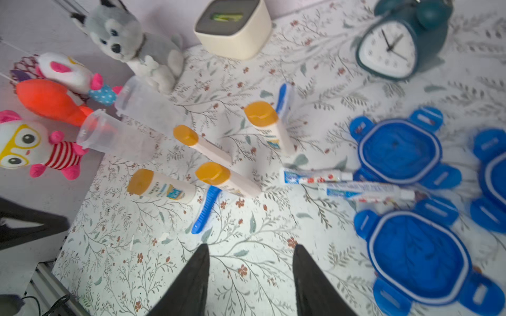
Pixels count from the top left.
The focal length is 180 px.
1. Not the length, the width: how wide is the toothpaste tube at pixel (x=369, y=192) in cm?
Approximately 2.4 centimeters
2. What's the z-distance of the white bottle at pixel (x=211, y=172) from the camera in cm?
Approximately 21.0 centimeters
